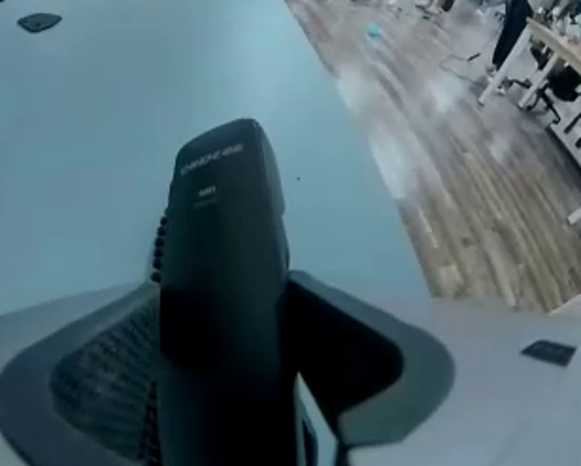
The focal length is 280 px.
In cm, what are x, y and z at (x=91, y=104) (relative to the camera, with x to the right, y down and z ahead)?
(-16.9, -10.2, 18.6)

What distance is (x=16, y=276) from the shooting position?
12.1 cm

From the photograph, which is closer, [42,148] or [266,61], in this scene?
[42,148]

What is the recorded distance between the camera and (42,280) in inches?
5.02

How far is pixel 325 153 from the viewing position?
0.789 feet

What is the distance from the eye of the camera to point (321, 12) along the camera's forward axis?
2.267 metres

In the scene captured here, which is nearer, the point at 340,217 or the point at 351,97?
the point at 340,217

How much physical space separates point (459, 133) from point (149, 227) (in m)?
2.164

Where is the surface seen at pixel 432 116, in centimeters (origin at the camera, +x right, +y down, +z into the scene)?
(101.0, -72.8, 181.6)

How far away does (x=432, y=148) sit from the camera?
1.635 meters

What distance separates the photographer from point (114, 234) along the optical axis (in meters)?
0.154

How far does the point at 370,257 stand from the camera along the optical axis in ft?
0.673

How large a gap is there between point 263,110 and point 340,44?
228.2cm

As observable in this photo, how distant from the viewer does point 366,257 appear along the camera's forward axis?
0.670ft

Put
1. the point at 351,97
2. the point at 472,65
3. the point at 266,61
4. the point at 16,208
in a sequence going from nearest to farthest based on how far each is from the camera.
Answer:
the point at 16,208, the point at 266,61, the point at 351,97, the point at 472,65

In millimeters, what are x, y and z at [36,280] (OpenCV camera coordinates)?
(-137, 38, 126)

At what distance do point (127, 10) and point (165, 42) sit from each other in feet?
0.391

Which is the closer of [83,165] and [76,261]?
[76,261]

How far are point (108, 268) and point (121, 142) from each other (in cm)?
9.9

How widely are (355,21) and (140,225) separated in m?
3.103

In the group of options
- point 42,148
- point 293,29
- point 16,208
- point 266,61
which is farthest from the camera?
point 293,29

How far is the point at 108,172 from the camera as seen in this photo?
0.552ft

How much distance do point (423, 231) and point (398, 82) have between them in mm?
1255
